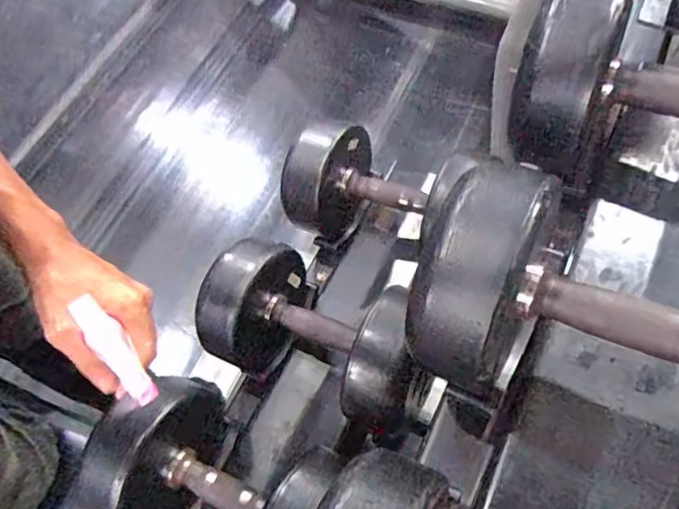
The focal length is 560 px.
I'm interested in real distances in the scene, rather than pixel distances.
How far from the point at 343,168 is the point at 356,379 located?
0.314 meters

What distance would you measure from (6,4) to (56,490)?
2.062 m

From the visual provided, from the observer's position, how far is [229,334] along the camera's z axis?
0.669 m

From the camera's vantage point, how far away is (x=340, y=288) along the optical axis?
835mm

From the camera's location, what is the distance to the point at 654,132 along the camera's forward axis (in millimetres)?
509

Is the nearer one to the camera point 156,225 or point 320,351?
point 320,351

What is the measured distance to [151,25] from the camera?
1.978m

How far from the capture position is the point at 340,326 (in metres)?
0.674

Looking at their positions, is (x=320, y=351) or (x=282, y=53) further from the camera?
(x=282, y=53)

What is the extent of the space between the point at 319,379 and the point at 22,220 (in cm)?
42.1

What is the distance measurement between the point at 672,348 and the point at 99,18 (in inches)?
85.20

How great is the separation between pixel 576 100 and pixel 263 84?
58.99 inches

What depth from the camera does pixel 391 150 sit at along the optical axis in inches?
66.21

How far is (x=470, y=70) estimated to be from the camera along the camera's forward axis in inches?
66.85

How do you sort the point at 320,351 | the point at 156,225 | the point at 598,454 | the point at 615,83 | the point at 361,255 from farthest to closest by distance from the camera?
the point at 156,225
the point at 361,255
the point at 320,351
the point at 615,83
the point at 598,454

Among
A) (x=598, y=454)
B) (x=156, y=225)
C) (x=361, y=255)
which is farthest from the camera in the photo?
(x=156, y=225)

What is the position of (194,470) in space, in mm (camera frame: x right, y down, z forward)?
(-158, 235, 609)

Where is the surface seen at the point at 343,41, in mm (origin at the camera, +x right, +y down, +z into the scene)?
(15, -699, 1840)

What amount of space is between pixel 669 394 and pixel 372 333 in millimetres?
297

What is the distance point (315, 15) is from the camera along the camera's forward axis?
187.4 centimetres

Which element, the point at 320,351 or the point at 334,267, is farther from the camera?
the point at 334,267

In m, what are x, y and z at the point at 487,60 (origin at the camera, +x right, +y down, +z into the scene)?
(0.445, -0.587, 1.693)

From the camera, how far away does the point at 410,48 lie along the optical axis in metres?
1.791
